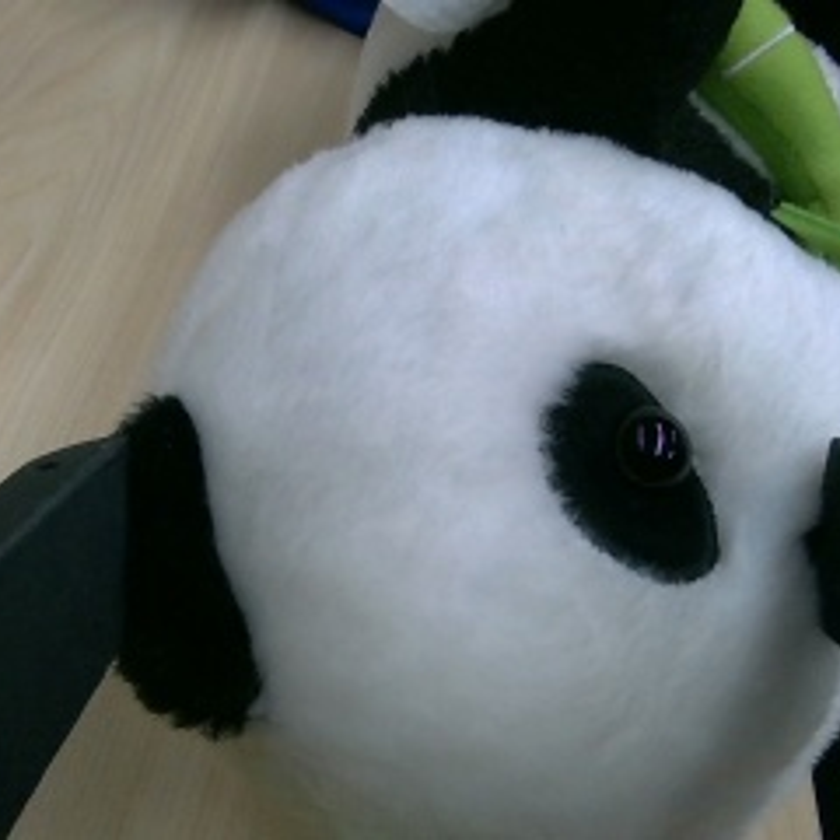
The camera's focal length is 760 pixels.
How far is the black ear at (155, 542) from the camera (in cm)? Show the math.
Real size: about 4.0 cm
Edge pixels: (125, 424), (205, 733)
Size in pixels = sqrt((205 - 125)^2 + (733 - 424)^2) = 319 px
Depth = focal length * real size / size in pixels = 760 * 4.0 / 319 = 9.5 cm
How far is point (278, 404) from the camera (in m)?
0.087
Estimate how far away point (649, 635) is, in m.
0.088
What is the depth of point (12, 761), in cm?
6.5
